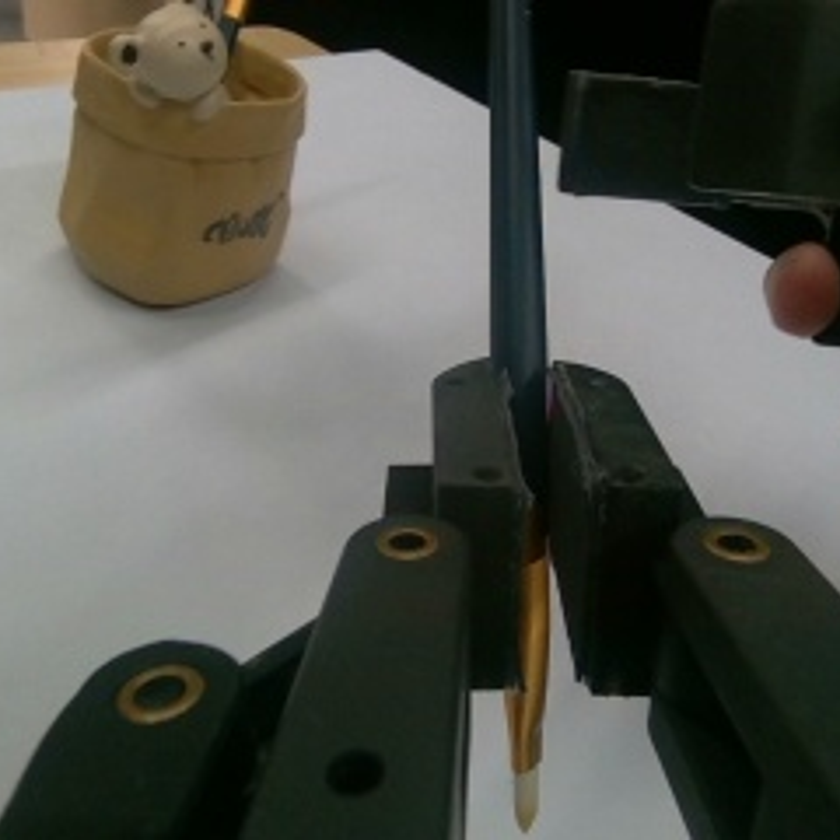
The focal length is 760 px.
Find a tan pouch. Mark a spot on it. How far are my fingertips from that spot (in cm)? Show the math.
Where the fingertips would meet: pixel (516, 463), depth ≈ 11.2 cm
Tan pouch: pixel (173, 215), depth ≈ 25.4 cm
Ahead = object depth - fingertip depth = 25.4 - 11.2 = 14.2 cm
Right of the fingertips ≈ -10.2 cm
Down from the fingertips ≈ -7.5 cm
Total distance = sqrt(ahead^2 + right^2 + down^2) = sqrt(14.2^2 + (-10.2)^2 + (-7.5)^2) = 19.0 cm
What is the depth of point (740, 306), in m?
0.41
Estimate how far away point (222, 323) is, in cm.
28.4
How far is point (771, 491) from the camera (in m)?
0.30
